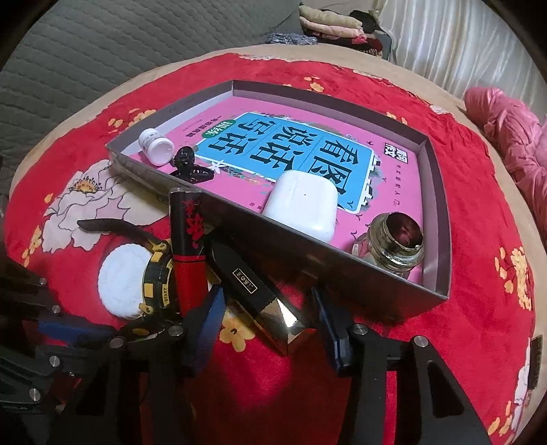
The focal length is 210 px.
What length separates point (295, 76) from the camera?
0.318m

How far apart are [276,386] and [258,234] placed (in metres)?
0.083

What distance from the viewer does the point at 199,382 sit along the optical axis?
8.9cm

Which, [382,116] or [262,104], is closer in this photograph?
[382,116]

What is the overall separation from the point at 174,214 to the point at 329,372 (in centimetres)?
11.5

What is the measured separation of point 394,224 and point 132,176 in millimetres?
206

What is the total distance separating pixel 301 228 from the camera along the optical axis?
113mm

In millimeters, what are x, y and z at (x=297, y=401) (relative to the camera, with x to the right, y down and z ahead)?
(15, 87, 85)

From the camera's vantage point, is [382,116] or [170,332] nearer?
[170,332]

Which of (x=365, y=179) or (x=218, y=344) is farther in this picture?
(x=365, y=179)

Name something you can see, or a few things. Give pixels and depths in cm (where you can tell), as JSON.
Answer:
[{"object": "black-and-red tube", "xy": [187, 253], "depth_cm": 9.8}, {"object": "white earbud case", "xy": [303, 207], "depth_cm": 12.1}, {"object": "small white bottle", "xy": [156, 145], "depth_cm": 15.6}, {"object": "open glass jar", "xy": [396, 245]}, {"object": "little black figurine", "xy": [190, 166], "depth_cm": 15.0}]

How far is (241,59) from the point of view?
458mm

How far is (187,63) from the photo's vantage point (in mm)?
519

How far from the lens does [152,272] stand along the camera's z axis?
0.100 m

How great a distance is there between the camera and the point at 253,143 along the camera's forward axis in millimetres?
195

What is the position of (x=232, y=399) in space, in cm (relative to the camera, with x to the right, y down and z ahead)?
(-1.9, 8.6, 8.5)

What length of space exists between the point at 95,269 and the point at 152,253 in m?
0.062

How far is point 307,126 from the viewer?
0.729 ft
